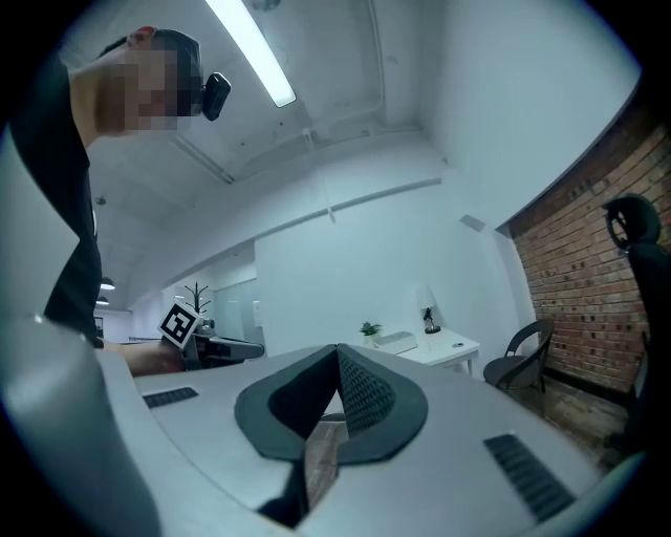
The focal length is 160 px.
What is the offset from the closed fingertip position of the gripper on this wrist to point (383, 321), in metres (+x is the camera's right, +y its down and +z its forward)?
(0.403, 0.420, 1.220)

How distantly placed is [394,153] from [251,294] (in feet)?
11.765

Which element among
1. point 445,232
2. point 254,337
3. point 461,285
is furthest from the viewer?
point 254,337

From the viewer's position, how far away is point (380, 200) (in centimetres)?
155.8

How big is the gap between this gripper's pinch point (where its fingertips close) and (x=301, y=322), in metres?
1.530

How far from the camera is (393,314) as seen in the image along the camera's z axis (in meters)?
1.318

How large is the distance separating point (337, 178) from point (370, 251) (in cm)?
93.6

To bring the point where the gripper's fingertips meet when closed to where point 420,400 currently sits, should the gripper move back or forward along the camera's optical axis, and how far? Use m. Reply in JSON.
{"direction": "back", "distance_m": 0.062}

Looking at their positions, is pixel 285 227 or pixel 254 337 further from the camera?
pixel 254 337

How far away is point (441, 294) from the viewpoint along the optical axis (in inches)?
49.02

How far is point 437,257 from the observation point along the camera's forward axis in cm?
131.3

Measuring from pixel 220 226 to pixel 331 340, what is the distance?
2.255m

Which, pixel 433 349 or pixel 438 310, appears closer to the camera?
pixel 433 349

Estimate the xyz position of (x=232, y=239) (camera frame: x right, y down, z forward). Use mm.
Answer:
(-1443, -385, 1904)

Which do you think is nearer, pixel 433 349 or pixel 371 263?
pixel 433 349

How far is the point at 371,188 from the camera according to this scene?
153.8 cm

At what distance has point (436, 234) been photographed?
1352 mm

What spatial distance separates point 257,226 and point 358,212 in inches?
48.88

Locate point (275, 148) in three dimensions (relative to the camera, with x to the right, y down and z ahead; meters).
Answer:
(-0.903, -1.713, 1.862)

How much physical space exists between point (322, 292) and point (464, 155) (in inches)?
75.51

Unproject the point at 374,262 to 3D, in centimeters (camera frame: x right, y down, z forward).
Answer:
(34.0, -4.8, 144.8)

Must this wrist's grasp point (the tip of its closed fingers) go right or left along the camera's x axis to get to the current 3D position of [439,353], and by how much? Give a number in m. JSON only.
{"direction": "right", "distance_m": 0.555}

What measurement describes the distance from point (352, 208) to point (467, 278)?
1318 millimetres

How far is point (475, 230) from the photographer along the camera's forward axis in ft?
4.119

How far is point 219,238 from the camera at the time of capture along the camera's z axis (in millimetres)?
1983

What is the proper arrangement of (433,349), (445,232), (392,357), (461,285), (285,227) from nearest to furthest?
(392,357) < (433,349) < (461,285) < (445,232) < (285,227)

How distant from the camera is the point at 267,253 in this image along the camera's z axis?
1772mm
